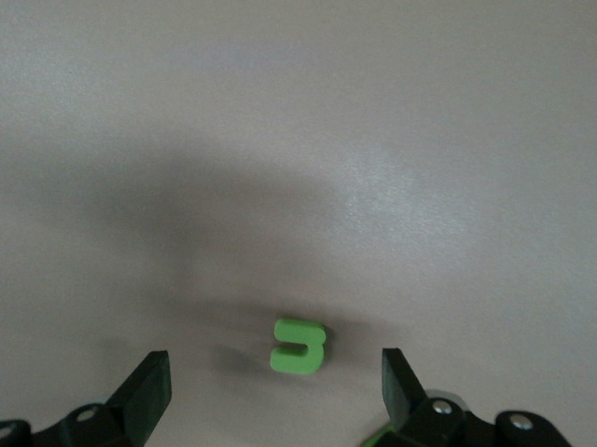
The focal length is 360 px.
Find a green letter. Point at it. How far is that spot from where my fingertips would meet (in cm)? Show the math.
Where the fingertips would meet: pixel (276, 356), depth ≈ 16.4 cm
Green letter: pixel (316, 351), depth ≈ 16.8 cm
Forward = object depth - fingertip depth = 16.8 - 16.4 = 0.4 cm
Right of the fingertips ≈ 1.8 cm
Down from the fingertips ≈ -0.1 cm
Distance = sqrt(forward^2 + right^2 + down^2) = sqrt(0.4^2 + 1.8^2 + (-0.1)^2) = 1.8 cm
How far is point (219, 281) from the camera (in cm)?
17.0
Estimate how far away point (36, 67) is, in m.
0.161
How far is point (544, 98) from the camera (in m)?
0.169
